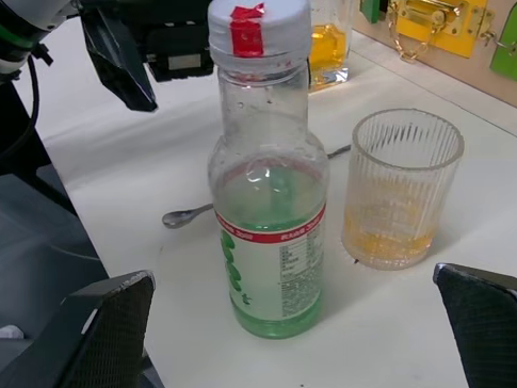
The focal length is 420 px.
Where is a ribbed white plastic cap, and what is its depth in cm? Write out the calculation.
Location: (267, 38)
Opposite edges: (210, 35), (310, 35)
Size in pixels = 310 - 210 = 100 px
Real size ≈ 3.7 cm
Distance from the camera = focal length · real size / size in pixels = 420 · 3.7 / 100 = 15.5 cm
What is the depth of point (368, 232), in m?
0.295
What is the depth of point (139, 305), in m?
0.093
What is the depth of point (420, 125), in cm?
28.4
